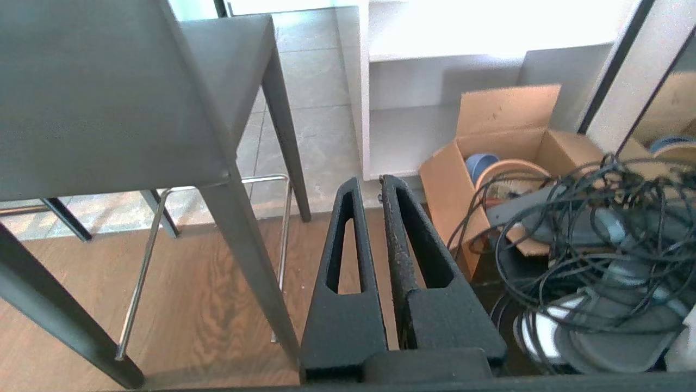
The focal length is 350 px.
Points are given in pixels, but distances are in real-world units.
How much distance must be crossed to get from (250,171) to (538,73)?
948 mm

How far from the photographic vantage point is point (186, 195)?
113.1cm

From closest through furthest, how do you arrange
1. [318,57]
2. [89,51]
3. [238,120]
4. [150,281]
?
[89,51] < [238,120] < [150,281] < [318,57]

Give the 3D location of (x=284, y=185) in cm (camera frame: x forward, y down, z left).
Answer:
(113.1, -4.0, 20.8)

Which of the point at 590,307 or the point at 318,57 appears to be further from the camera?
the point at 318,57

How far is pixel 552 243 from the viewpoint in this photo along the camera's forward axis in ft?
1.812

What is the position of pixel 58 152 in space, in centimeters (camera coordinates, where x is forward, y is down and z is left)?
(32.9, -4.3, 27.5)

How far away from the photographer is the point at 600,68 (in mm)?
780

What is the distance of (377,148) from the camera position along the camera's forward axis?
1051mm

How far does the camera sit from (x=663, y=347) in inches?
16.81

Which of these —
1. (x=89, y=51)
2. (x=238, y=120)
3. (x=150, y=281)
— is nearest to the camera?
(x=89, y=51)

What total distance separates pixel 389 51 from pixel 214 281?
69.5 centimetres

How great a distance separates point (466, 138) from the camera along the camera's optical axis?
88.7 centimetres

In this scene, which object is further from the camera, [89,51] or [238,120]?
[238,120]

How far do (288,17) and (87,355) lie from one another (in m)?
2.122

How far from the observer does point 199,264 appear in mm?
941

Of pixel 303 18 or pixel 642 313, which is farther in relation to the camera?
pixel 303 18

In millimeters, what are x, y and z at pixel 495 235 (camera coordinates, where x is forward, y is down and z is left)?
(675, 72, -280)

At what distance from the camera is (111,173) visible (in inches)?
13.87

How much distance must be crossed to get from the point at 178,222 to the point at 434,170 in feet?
2.487

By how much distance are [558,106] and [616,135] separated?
203 mm

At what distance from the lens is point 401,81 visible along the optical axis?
114.3 cm

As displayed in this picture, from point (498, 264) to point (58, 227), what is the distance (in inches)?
47.47
